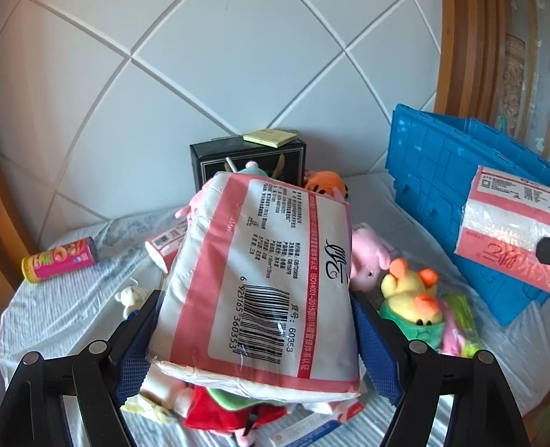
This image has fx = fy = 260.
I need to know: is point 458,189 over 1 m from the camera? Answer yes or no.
no
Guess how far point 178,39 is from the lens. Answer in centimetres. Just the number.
48.7
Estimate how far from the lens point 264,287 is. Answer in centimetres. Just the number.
10.3
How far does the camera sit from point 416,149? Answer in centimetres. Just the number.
56.9
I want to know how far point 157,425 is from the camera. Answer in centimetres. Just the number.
26.8
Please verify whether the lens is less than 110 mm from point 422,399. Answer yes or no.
yes
